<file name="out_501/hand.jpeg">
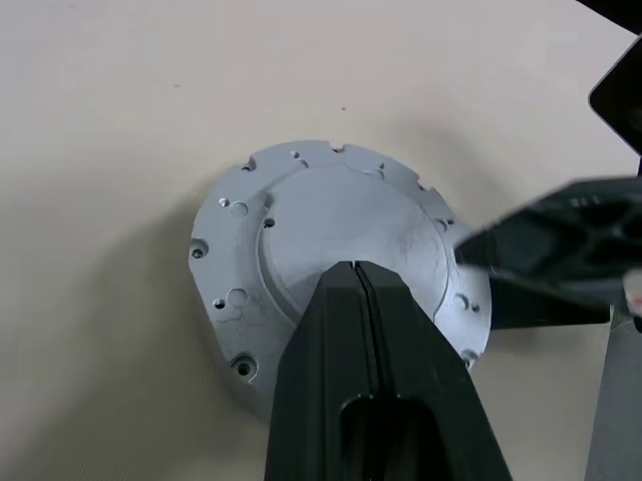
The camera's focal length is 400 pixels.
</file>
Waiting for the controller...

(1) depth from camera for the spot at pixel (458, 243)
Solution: 12.5 cm
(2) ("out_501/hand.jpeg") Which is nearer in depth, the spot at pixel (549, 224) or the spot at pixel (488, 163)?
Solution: the spot at pixel (549, 224)
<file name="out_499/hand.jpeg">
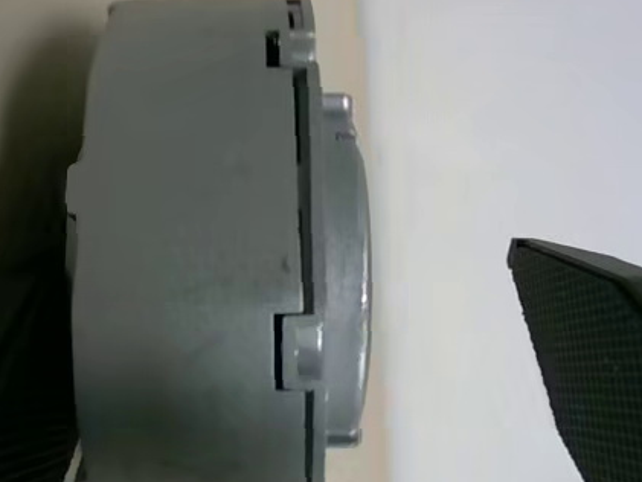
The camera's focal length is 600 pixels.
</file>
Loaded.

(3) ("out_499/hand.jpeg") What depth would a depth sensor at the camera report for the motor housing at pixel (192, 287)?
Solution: 6.7 cm
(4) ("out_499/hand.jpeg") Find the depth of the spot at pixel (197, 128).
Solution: 7.1 cm
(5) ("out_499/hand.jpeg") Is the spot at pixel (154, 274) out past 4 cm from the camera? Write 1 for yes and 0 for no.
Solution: 1
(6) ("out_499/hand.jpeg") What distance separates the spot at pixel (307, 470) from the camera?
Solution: 7.5 cm
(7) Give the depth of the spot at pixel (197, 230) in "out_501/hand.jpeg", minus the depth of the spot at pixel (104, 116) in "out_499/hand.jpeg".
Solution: 4.2 cm
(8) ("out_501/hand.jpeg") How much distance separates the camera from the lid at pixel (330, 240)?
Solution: 11.4 cm
